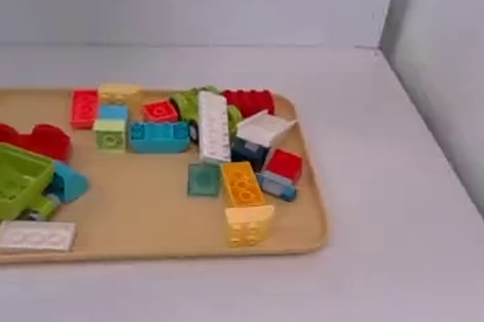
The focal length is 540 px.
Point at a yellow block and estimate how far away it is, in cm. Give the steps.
Pixel: (246, 223)
Endpoints: (228, 227), (270, 224)
Span in the image = sqrt((270 - 228)^2 + (227 - 224)^2) = 42 px
Physical span: about 4.1 cm
Distance = focal length * physical span / span in the image = 540 * 4.1 / 42 = 52.7 cm
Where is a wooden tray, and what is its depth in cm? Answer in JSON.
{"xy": [136, 213], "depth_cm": 53.6}
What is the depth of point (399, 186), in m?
0.623
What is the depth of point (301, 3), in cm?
78.2
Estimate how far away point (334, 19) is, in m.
0.810
